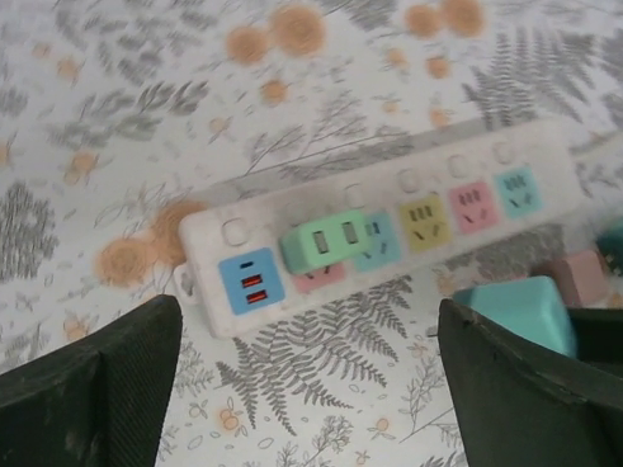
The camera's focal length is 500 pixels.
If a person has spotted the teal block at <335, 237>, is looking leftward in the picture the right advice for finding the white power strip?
No
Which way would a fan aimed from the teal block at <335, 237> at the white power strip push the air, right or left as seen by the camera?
Right
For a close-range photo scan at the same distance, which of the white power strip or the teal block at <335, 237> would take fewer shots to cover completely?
The teal block
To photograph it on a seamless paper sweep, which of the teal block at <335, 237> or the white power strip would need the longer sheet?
The white power strip
